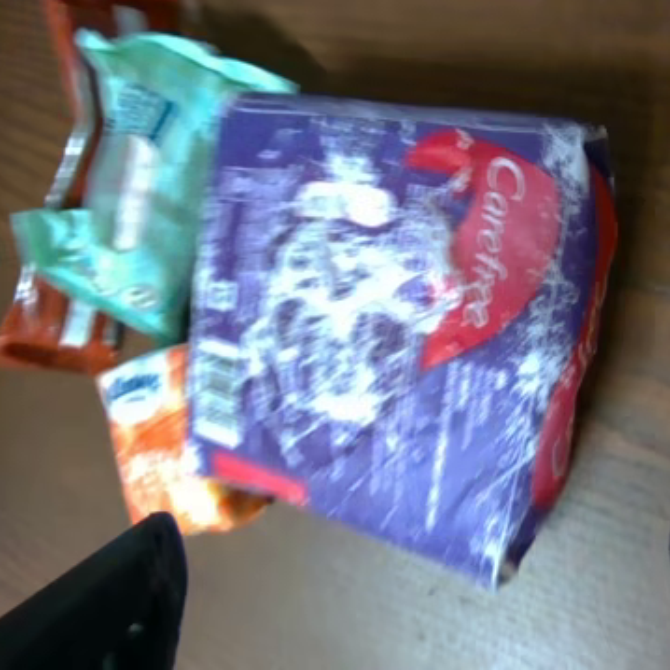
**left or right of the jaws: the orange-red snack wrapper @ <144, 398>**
left

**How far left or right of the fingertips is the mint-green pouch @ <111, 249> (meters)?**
0.113 meters to the left

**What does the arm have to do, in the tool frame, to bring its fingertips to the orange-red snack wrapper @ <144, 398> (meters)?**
0.104 meters to the left, 0.050 meters down, 0.130 meters forward

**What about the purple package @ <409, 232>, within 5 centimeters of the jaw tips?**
nope

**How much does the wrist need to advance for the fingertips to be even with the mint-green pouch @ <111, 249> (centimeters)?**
14.5 centimeters

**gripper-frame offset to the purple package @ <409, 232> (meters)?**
0.001 meters to the left, 0.031 meters up, 0.076 meters forward

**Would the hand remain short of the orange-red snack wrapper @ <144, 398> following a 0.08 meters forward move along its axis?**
yep

